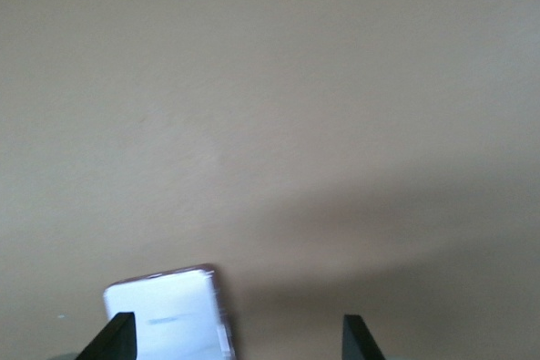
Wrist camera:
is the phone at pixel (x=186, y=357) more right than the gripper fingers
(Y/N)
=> N
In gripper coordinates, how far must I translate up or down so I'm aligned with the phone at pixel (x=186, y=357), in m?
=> The gripper should go 0.054m down.
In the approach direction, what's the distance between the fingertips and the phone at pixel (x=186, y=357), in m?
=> The phone at pixel (x=186, y=357): 0.061m.
